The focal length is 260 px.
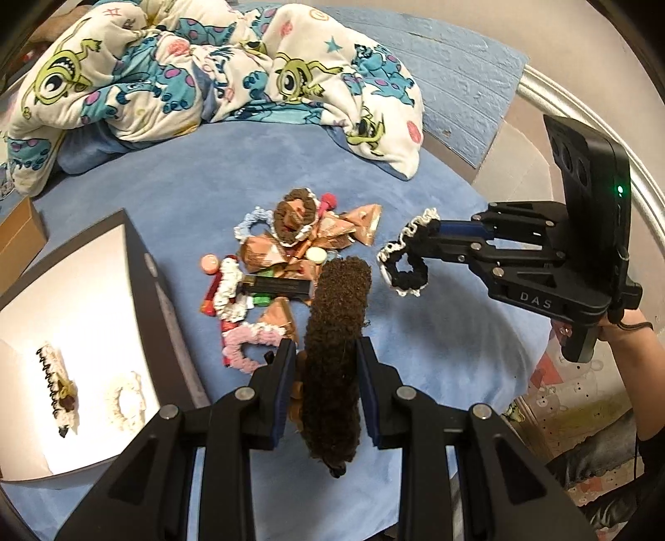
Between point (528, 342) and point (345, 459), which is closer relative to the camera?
point (345, 459)

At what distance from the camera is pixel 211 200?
1.215ft

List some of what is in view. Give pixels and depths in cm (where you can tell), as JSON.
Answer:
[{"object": "brown fuzzy hair clip", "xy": [337, 333], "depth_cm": 12.1}, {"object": "black shoebox", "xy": [136, 266], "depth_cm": 17.0}, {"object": "cream scrunchie", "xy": [125, 400]}, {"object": "rumpled cartoon blanket", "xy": [208, 70]}]

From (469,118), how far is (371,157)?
1.232 ft

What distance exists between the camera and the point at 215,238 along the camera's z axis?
328 mm

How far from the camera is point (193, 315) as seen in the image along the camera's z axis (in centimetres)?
26.4

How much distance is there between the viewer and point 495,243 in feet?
1.30

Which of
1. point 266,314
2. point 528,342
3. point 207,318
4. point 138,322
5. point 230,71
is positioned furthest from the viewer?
point 230,71

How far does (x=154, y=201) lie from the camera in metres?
0.36

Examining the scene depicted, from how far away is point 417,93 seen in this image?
553 mm

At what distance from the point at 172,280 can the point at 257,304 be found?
0.12 m

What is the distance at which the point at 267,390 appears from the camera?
83mm

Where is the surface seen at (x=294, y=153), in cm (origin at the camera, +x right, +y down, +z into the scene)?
(-6.4, -25.2, 46.9)

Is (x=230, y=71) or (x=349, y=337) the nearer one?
(x=349, y=337)

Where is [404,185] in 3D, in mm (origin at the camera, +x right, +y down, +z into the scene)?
(148, -175, 444)

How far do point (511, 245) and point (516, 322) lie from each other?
17.8cm

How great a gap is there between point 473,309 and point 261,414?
32.9 cm

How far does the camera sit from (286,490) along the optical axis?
0.18 meters
